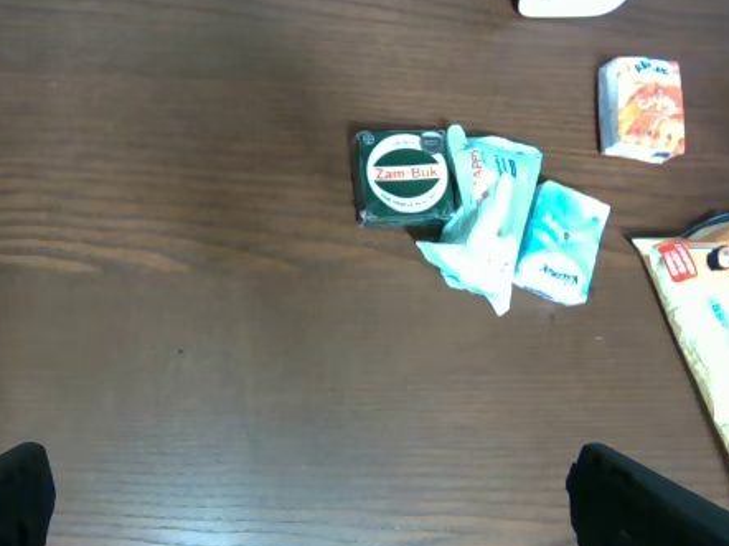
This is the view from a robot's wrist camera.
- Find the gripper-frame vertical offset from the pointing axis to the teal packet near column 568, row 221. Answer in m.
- The up/down offset of the teal packet near column 568, row 221 from the tool axis, in gripper coordinates, is 0.048 m down.
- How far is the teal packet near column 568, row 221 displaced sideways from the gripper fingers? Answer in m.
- Best guess: 0.179 m to the right.
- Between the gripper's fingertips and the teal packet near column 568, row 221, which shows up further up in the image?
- In the image, the teal packet near column 568, row 221 appears further up.
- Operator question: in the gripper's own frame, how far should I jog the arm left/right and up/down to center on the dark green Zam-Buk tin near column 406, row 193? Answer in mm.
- You'd move 68 mm to the right and 30 mm down.
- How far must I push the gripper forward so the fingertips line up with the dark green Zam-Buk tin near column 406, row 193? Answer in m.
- 0.281 m forward.
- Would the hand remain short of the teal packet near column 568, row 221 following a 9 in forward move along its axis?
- yes
